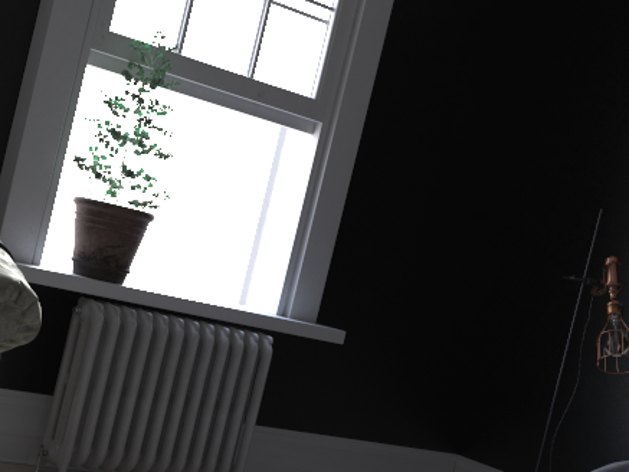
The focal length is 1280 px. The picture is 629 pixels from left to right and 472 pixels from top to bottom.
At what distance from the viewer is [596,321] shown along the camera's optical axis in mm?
7006

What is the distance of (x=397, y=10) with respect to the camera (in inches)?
268

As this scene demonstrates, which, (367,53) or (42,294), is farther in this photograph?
(367,53)

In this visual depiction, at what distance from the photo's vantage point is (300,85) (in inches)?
251

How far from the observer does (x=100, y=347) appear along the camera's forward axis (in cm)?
559

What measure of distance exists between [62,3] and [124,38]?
358 millimetres

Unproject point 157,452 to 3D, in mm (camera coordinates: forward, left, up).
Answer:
(5858, 726, -1006)

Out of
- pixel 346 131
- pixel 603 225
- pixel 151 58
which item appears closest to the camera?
pixel 151 58

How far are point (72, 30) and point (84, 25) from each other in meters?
0.06

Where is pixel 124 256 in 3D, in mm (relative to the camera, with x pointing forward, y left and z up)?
(5609, 841, -91)

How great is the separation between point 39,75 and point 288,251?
1.66 metres

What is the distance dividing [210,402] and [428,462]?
6.27ft

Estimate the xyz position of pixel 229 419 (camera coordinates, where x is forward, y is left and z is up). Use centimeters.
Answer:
(609, 41, -88)

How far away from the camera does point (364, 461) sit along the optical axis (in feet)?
23.2

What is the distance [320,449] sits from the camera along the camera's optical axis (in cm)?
685

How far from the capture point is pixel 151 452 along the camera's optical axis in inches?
226

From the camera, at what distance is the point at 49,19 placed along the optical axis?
542 centimetres

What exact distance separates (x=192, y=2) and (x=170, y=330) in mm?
1517

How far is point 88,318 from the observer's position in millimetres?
5518

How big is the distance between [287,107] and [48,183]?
1.36m

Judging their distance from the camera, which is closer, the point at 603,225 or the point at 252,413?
the point at 252,413

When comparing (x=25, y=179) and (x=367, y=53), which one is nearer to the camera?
(x=25, y=179)

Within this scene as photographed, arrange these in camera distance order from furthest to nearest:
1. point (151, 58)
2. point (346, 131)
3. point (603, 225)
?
point (603, 225), point (346, 131), point (151, 58)
